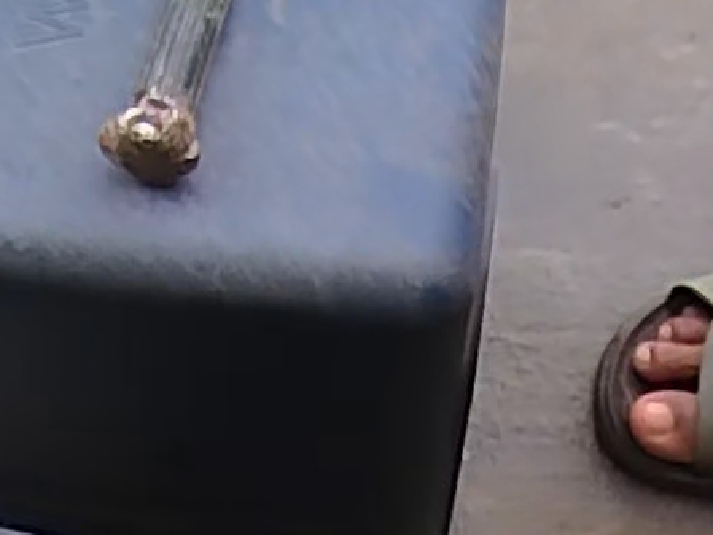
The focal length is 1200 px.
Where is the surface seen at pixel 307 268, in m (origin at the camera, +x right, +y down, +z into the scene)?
(-0.012, 0.000, 0.296)

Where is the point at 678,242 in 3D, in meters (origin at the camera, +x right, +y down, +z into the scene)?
(0.166, -0.014, 0.647)

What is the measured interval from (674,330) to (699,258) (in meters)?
0.08

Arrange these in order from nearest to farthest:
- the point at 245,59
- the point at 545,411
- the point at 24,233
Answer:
the point at 24,233
the point at 245,59
the point at 545,411

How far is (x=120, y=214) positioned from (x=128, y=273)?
0.02m

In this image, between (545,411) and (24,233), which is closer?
(24,233)

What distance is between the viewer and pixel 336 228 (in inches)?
11.75

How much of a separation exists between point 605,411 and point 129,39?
12.80 inches

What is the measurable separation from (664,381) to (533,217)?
0.12 metres

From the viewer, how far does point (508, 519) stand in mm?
559

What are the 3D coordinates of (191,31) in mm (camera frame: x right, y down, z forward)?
(-43, -63, 311)

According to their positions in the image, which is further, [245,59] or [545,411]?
[545,411]

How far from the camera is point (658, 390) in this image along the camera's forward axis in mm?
568

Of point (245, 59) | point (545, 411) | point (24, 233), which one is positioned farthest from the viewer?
point (545, 411)

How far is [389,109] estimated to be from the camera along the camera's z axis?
12.55 inches

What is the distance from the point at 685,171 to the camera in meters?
0.66

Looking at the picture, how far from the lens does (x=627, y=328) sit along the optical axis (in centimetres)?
59.1

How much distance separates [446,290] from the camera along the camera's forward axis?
302mm

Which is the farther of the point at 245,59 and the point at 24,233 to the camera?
the point at 245,59

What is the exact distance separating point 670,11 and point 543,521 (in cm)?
31.8

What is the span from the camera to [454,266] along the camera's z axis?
0.30 meters

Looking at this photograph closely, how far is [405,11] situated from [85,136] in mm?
96

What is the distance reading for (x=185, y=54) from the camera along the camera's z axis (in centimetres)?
30.5
